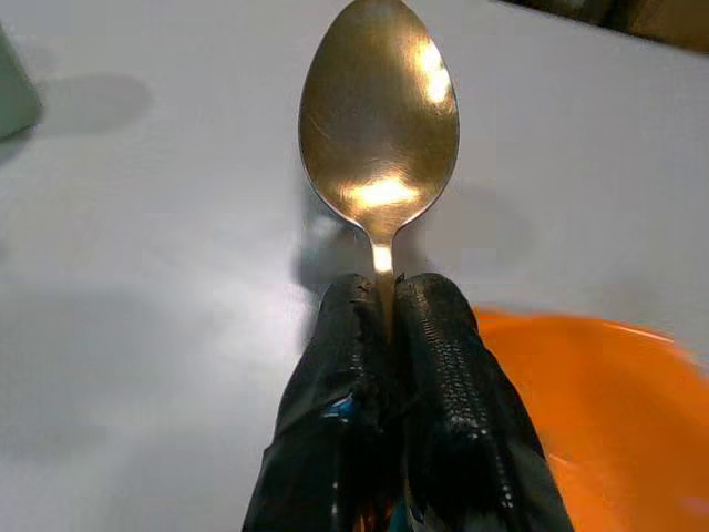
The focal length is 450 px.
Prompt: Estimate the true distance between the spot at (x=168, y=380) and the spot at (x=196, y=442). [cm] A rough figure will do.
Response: Approximately 4 cm.

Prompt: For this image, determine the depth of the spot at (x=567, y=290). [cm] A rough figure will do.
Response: Approximately 30 cm.

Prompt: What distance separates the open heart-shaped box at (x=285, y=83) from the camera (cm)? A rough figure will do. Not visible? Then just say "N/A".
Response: N/A

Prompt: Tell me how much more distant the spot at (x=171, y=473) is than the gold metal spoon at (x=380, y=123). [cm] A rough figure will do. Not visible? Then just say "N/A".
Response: Approximately 9 cm.

